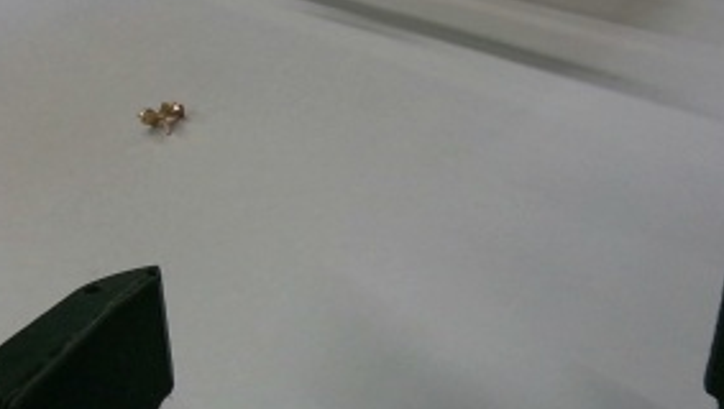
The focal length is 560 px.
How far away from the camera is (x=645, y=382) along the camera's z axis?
116mm

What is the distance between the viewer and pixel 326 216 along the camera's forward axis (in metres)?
0.170

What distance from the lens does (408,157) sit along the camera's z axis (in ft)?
0.589

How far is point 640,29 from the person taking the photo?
0.199 m

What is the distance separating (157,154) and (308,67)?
0.221 ft

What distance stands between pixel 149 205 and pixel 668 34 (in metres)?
0.189

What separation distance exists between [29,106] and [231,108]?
0.102 meters

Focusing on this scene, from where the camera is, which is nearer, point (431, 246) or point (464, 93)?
point (431, 246)

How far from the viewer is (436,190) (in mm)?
167

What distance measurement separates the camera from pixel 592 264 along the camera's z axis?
0.454 feet

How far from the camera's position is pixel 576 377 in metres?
0.120

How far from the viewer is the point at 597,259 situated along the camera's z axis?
13.9 cm

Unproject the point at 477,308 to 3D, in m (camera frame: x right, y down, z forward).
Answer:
(0.029, 0.026, 0.137)

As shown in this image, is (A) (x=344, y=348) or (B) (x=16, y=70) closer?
(A) (x=344, y=348)

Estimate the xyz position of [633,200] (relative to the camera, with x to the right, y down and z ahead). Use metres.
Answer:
(0.074, -0.001, 0.149)

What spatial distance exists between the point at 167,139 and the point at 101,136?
0.102ft

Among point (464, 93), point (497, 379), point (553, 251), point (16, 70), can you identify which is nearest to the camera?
point (497, 379)

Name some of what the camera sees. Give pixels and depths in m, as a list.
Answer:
- small gold trinket [162, 113]: 0.218 m
